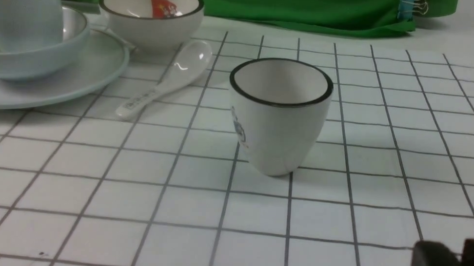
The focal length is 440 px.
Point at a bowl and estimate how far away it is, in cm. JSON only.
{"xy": [157, 5], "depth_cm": 54.3}
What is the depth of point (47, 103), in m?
0.383
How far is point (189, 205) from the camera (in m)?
0.321
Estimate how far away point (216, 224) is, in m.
0.309
